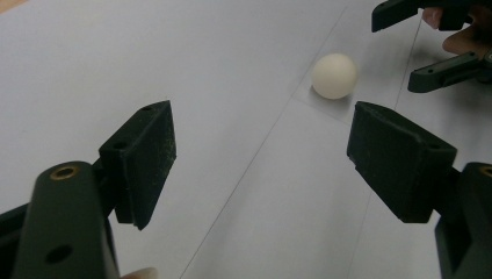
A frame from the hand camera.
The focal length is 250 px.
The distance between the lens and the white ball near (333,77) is 0.213 m.
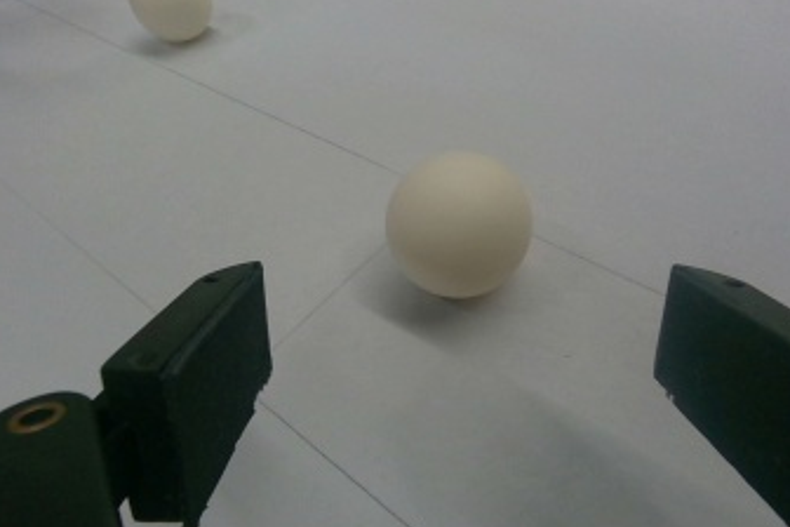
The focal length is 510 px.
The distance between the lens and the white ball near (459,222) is 0.123 m.
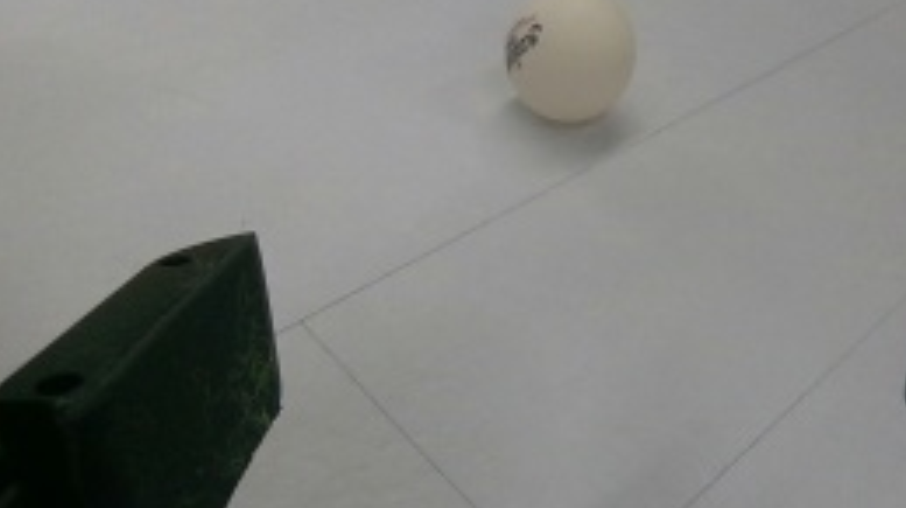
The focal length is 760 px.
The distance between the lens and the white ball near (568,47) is 0.216 m.
